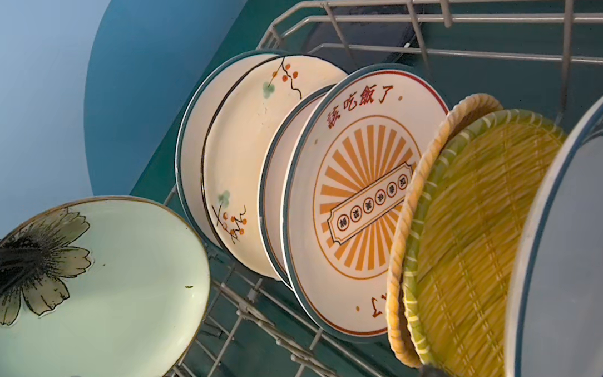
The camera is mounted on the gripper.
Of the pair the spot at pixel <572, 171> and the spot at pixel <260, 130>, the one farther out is the spot at pixel <260, 130>.
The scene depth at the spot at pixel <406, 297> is 22.5 cm.
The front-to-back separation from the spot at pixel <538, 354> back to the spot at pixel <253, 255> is 10.9 cm.
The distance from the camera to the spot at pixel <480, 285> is 27.4 cm.
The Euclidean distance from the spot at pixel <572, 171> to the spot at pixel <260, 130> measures 21.5 cm.
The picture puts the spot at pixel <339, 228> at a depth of 29.7 cm.
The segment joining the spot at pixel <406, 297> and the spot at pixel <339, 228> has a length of 8.4 cm.
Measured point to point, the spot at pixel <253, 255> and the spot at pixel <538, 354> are 20.3 cm apart.
